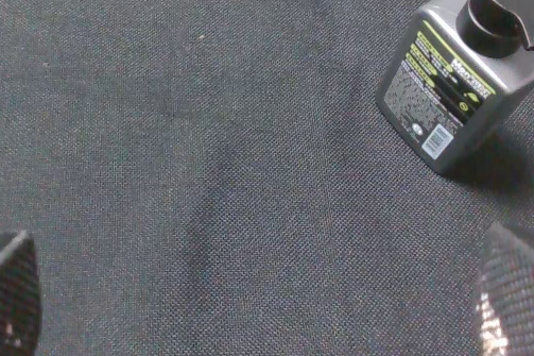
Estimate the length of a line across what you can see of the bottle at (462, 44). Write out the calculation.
Physical size ≈ 6.7 cm
Edge pixels: (422, 5), (520, 102)
Size in the image = sqrt((520 - 422)^2 + (102 - 5)^2) = 138 px
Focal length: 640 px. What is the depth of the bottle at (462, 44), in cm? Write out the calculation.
Distance from the camera = focal length * physical size / size in the image = 640 * 6.7 / 138 = 31.1 cm
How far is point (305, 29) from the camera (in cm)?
42.7
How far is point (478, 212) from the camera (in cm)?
37.5
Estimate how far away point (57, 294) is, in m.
0.34
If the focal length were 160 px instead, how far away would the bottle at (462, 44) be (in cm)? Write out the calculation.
Distance from the camera = focal length * physical size / size in the image = 160 * 6.7 / 138 = 7.8 cm
